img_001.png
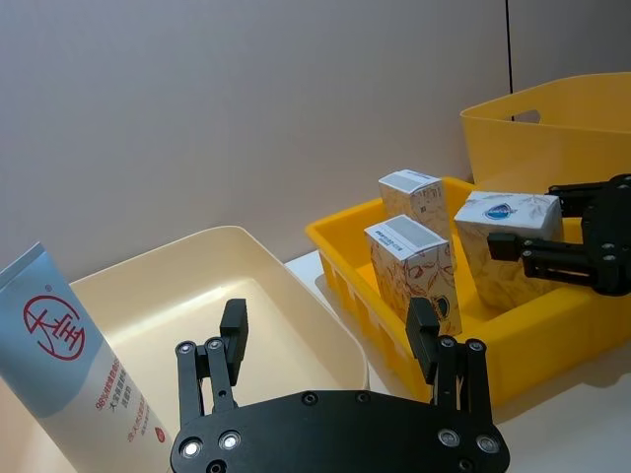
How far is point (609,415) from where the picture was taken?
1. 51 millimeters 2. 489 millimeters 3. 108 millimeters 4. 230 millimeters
4.
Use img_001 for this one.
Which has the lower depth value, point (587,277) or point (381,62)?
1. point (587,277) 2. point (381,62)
1.
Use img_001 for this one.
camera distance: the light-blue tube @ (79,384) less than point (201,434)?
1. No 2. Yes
1.
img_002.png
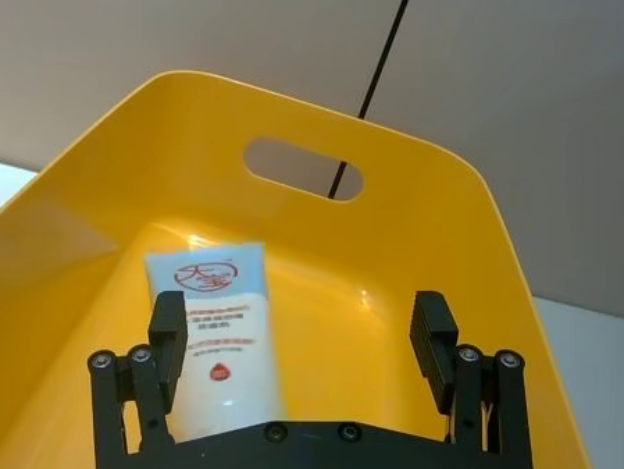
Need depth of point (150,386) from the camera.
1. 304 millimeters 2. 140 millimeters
2.
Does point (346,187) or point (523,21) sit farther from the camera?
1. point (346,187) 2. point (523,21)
1.
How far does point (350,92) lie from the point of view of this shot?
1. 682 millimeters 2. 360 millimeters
2.
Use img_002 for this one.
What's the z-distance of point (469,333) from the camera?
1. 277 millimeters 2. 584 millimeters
1.
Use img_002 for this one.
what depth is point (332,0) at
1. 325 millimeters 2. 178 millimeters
1.
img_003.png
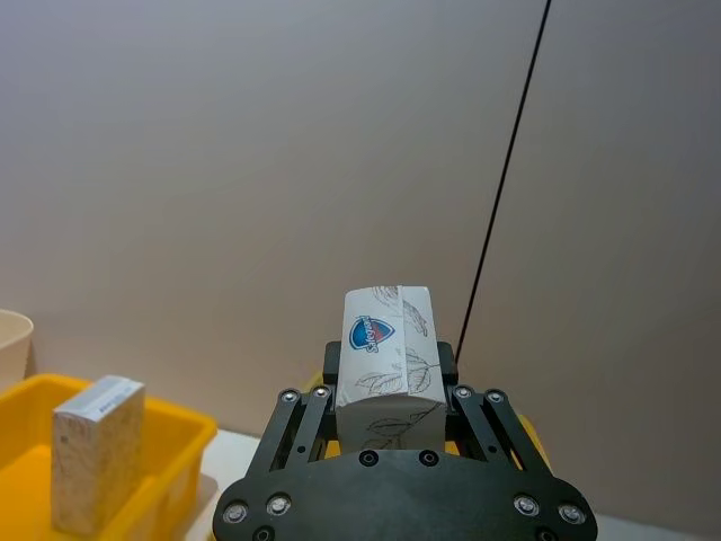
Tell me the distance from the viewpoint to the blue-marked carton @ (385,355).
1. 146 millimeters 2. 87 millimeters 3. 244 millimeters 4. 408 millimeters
1.
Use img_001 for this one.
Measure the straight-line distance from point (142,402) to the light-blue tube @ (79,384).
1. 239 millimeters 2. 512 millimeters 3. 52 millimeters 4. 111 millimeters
3.
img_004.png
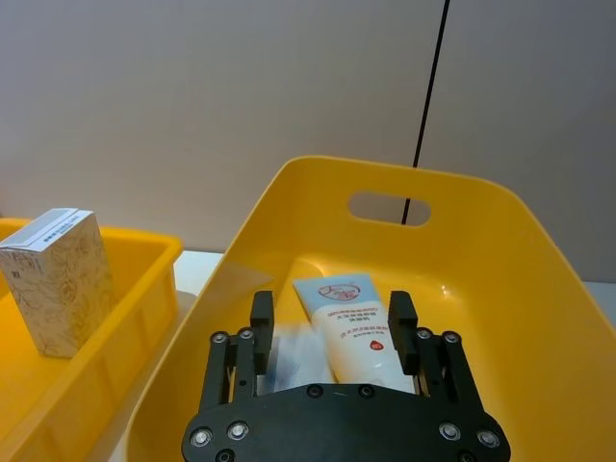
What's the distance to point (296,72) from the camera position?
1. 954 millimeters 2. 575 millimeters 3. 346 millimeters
3.
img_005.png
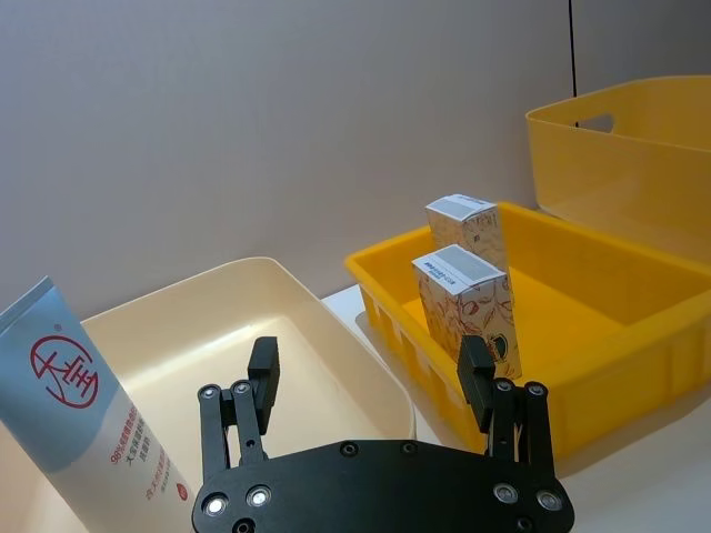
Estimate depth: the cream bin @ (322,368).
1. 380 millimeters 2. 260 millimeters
1.
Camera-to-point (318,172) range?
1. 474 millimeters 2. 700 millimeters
1.
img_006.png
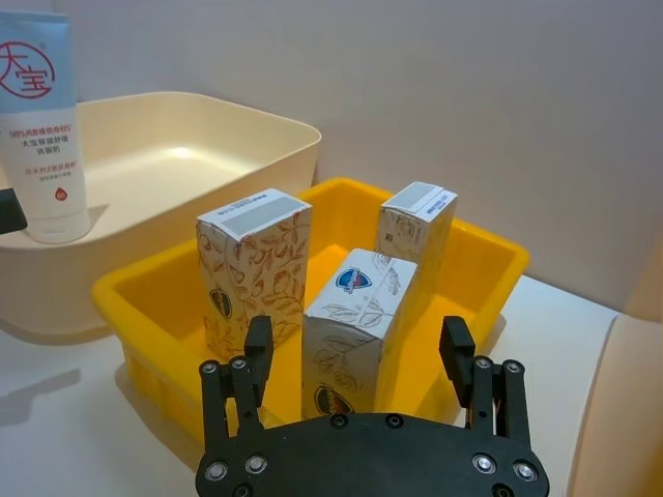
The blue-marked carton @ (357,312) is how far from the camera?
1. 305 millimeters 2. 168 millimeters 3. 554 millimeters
2.
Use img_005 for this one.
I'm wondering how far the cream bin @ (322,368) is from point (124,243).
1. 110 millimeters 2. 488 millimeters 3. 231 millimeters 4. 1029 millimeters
3.
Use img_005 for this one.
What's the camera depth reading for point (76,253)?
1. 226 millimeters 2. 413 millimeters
2.
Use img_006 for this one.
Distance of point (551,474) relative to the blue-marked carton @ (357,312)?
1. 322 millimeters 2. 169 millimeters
2.
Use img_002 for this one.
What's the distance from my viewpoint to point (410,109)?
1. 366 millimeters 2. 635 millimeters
1.
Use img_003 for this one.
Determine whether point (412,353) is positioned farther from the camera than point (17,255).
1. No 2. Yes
1.
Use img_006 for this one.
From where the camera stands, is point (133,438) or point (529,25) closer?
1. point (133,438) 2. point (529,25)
1.
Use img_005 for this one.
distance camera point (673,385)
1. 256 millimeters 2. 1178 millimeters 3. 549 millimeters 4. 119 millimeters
1.
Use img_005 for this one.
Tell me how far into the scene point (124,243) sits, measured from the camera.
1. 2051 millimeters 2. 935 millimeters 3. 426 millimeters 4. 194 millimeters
3.
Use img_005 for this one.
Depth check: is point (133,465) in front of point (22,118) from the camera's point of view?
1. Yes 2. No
1.
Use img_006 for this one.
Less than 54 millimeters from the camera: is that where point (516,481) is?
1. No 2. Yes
1.
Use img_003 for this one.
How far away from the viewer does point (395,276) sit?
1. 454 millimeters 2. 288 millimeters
1.
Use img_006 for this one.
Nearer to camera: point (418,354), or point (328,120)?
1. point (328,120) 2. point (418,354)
2.
